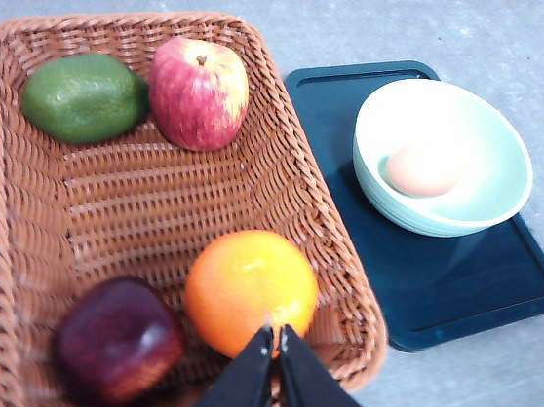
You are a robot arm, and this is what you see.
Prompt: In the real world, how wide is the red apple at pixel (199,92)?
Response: 6.7 cm

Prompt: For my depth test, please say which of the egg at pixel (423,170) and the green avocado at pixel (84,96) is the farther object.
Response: the egg

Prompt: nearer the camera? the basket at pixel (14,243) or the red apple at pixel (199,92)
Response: the basket

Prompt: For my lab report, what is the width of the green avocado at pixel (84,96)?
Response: 5.8 cm

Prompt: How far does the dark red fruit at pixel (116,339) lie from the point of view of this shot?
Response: 21.6 cm

